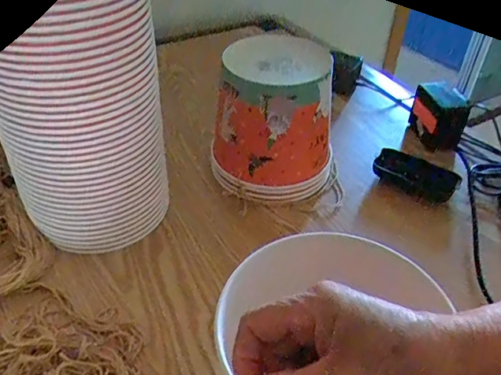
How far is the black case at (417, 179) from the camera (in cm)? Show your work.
Edge pixels: (374, 159), (454, 192)
Physical span ~ 10.9 cm
Span in pixels = sqrt((454 - 374)**2 + (192 - 159)**2) = 87 px
Focal length ~ 470 px
Distance = focal length * physical span / span in pixels = 470 * 10.9 / 87 = 58.9 cm
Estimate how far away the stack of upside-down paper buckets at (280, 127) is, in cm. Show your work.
Edge pixels: (272, 33), (272, 201)
Physical span ~ 20.8 cm
Span in pixels = 201 - 33 = 168 px
Distance = focal length * physical span / span in pixels = 470 * 20.8 / 168 = 58.2 cm
